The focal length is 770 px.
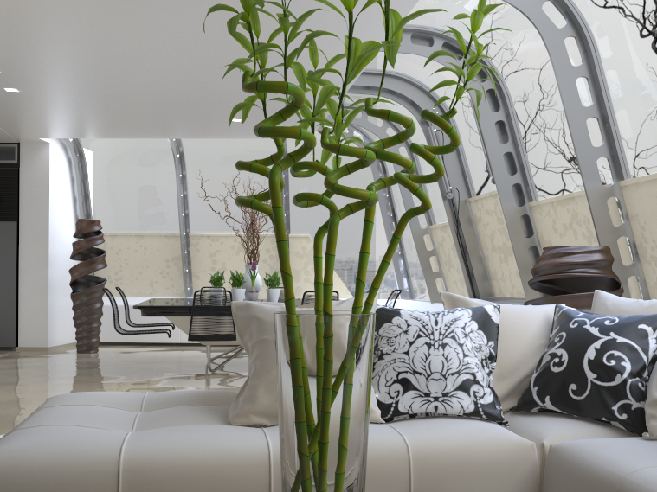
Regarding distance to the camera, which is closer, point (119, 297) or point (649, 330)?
point (649, 330)

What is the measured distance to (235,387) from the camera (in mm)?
7179

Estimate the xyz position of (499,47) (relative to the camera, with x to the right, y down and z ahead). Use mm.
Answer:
(1468, -1701, 6576)

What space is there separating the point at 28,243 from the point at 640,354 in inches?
384

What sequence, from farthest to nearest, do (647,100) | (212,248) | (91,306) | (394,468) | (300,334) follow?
1. (212,248)
2. (91,306)
3. (647,100)
4. (394,468)
5. (300,334)

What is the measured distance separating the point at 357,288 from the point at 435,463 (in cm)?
118

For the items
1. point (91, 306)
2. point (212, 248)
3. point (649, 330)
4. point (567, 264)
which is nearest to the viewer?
point (649, 330)

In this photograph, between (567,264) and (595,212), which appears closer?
(567,264)

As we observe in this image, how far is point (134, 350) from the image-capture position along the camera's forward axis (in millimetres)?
10980

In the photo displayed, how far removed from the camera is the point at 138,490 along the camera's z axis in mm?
2337

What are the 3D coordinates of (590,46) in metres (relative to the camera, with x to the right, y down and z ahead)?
(1.86, -1.42, 5.41)

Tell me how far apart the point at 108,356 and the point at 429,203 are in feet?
30.6

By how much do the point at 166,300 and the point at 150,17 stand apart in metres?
4.27

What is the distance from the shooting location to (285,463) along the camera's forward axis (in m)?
1.46

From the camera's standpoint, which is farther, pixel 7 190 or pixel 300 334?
pixel 7 190

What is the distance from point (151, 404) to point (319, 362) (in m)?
2.09

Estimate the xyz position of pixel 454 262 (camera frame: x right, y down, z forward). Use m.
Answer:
(1.56, 0.20, 9.39)

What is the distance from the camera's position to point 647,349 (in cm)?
277

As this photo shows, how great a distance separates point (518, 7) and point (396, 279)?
6.67 m

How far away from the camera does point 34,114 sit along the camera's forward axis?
9129 millimetres

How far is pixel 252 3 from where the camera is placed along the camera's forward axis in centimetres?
146

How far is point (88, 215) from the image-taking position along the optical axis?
12.1 m

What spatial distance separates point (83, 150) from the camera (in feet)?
38.6
